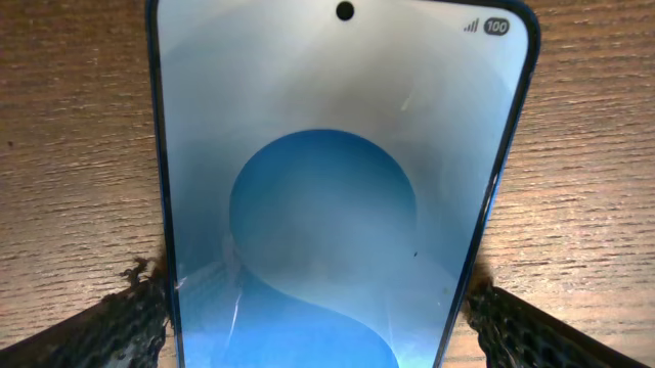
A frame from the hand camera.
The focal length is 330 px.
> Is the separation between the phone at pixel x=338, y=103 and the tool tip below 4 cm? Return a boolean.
False
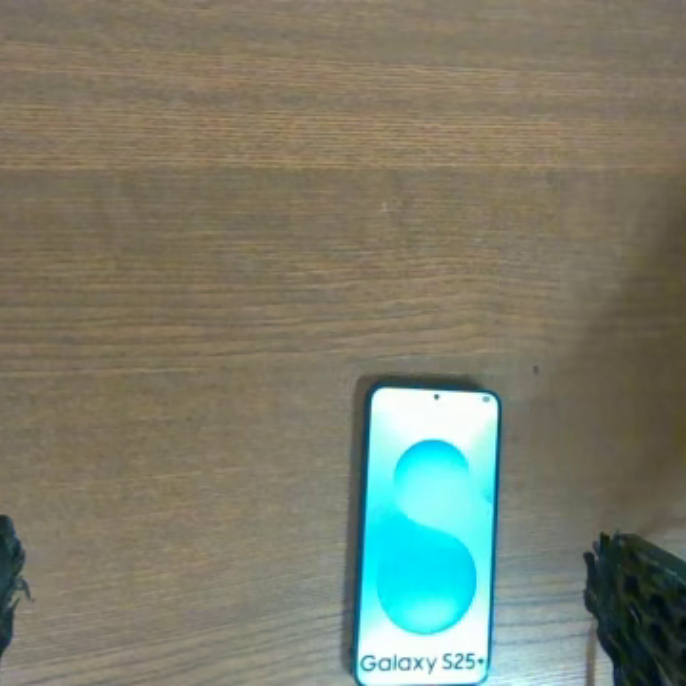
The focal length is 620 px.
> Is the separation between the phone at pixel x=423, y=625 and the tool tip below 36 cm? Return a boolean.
True
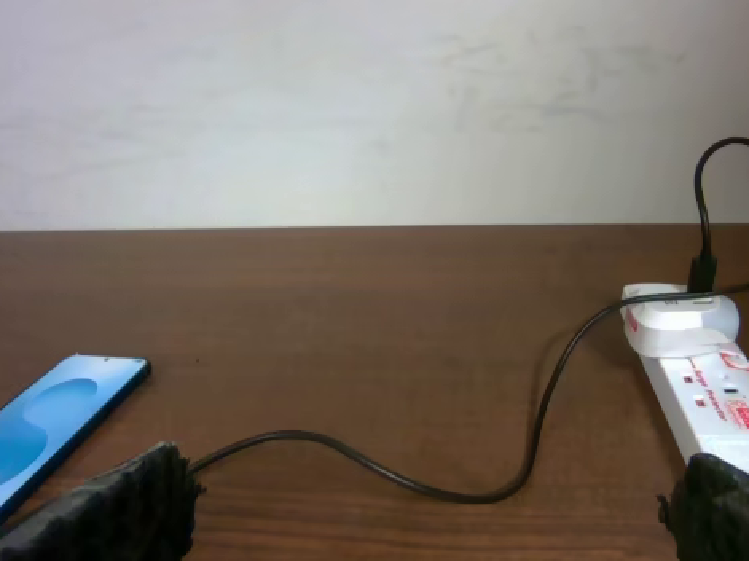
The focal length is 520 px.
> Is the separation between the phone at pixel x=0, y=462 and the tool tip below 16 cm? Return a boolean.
False
